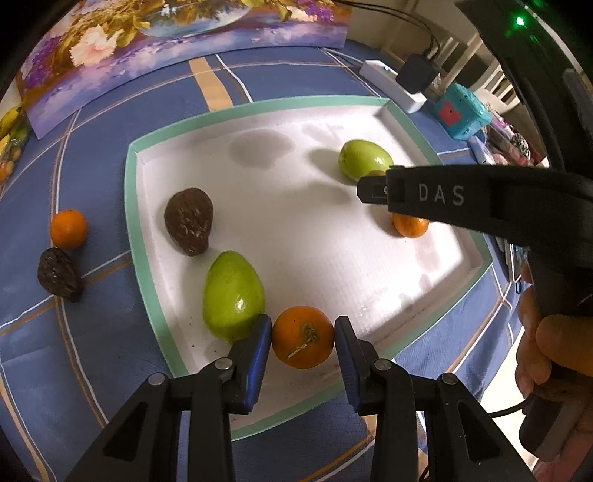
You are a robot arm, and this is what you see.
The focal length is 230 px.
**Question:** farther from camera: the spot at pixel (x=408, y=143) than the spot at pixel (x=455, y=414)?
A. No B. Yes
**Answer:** B

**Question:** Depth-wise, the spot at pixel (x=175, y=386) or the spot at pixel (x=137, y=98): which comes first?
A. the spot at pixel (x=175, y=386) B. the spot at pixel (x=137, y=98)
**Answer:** A

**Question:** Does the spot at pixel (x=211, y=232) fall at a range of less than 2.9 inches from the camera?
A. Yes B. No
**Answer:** B

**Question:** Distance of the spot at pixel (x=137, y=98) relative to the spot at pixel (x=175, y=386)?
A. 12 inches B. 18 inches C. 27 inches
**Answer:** A

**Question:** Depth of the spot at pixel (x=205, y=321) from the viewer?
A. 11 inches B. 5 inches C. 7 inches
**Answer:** B

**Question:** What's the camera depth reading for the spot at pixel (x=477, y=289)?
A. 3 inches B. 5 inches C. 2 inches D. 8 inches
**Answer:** D

